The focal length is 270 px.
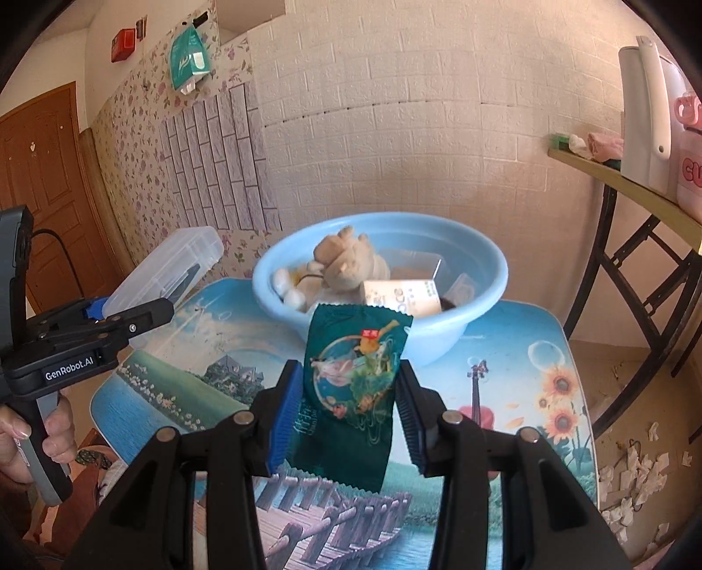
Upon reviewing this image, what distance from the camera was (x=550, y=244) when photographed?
630 millimetres

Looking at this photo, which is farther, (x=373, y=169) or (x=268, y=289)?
(x=373, y=169)

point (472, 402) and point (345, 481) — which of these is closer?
point (345, 481)

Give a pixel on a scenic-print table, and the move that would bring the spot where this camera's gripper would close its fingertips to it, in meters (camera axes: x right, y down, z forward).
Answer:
[527, 350], offset (0.196, 0.024, 0.116)

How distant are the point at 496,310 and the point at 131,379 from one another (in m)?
0.499

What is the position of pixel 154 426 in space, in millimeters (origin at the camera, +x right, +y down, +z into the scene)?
(-207, 140, 207)

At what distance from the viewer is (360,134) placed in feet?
2.209

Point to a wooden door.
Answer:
(39, 184)

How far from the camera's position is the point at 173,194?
1.073m

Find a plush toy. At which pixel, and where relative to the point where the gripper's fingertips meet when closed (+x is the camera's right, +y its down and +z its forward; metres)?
(346, 259), offset (-0.002, -0.065, 0.077)

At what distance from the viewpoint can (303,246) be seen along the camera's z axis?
33.7cm

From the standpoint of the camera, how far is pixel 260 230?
101.0 centimetres

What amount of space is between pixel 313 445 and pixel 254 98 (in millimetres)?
981

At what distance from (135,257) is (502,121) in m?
2.318

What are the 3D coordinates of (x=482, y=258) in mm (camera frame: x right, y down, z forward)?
(143, -39, 258)

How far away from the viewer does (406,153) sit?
2.176 ft

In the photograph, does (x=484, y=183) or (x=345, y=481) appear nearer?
(x=345, y=481)

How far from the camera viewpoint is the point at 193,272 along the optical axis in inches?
7.14

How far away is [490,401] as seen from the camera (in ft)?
0.676

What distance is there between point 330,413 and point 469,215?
2.451 feet

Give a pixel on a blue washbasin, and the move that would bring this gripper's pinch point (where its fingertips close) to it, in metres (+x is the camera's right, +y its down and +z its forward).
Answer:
[482,272], offset (0.135, -0.060, 0.118)
